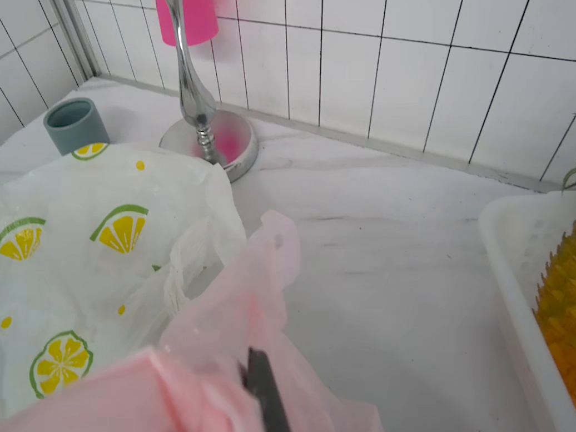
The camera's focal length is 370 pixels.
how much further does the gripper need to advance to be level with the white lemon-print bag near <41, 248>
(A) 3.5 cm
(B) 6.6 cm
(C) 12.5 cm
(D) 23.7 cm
D
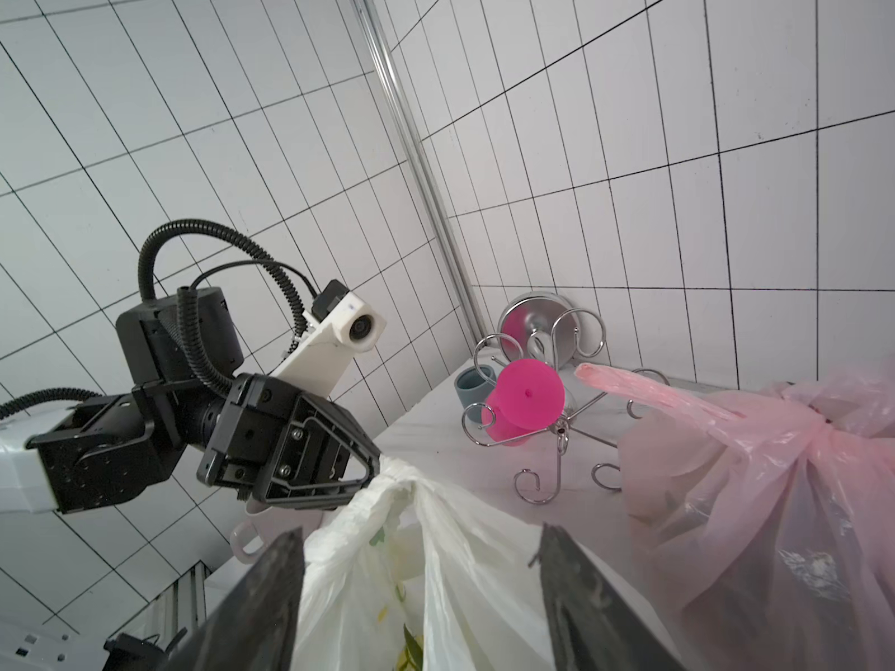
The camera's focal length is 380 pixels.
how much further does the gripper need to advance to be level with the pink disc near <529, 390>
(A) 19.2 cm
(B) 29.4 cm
B
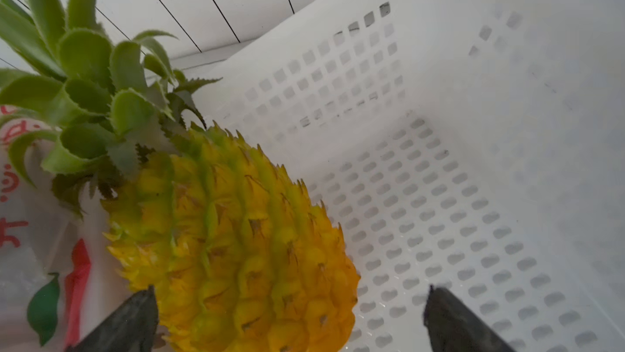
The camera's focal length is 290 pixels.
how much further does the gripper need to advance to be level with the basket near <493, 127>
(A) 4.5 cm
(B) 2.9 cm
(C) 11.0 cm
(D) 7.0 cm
C
